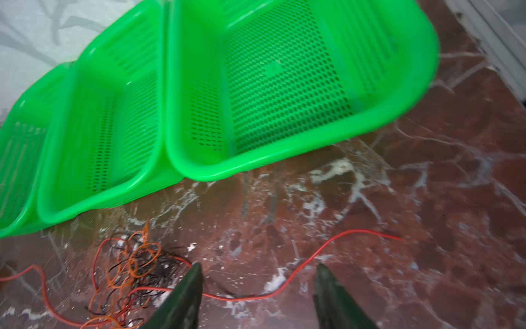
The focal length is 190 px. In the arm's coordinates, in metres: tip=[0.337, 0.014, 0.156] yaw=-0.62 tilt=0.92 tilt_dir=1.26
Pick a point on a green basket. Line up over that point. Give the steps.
Green basket: at (289, 76)
Spot straight below the gripper: (300, 257)
Gap right in the image ~ 0.010 m, ignoring height (the point only appears left of the landing spot because of the viewpoint)
Gap up in the image ~ 0.246 m
Image right, in the arm's axes = (cos(yaw), sin(yaw)) = (cos(-0.62), sin(-0.62)) = (0.814, -0.581)
Image up, in the arm's axes = (-sin(yaw), cos(yaw)) = (0.581, 0.814)
Move = gap right * image right + gap up * image up = 0.010 * (0.814, -0.581) + 0.246 * (0.581, 0.814) = (0.151, 0.194) m
Target = tip + move = (0.337, 0.014) + (0.151, 0.194) = (0.488, 0.208) m
Distance to move = sqrt(0.151**2 + 0.194**2) = 0.246 m
Lined up already (within 0.02 m)? 0.246 >= 0.02, so no
